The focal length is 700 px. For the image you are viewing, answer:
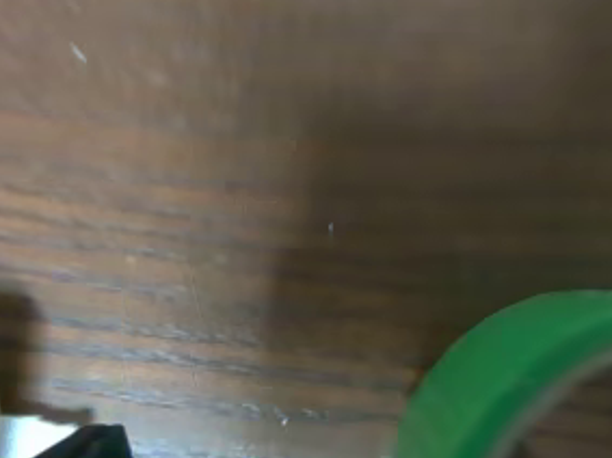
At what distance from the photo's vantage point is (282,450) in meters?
0.146

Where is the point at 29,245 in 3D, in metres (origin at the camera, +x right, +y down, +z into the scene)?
(-0.056, 0.003, 0.151)

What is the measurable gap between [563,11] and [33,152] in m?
0.118

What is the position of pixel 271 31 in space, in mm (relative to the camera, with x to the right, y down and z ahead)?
(-7, -43, 153)

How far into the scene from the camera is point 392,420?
146 millimetres

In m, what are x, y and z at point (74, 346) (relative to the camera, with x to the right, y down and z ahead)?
(-0.046, 0.024, 0.150)

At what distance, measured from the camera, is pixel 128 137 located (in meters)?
0.152

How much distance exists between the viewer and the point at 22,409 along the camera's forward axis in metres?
0.149

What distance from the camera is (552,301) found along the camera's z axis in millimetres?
142

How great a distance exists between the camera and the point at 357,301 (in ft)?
0.485

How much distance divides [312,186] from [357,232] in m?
0.014

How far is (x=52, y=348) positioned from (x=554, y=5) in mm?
130

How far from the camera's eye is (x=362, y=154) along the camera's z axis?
0.150m

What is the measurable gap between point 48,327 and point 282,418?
51 millimetres

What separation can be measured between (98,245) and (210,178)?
0.027 metres

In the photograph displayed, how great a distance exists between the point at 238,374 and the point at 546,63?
0.094 meters

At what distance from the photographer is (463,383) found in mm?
132

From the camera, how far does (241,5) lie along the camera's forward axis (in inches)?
6.04
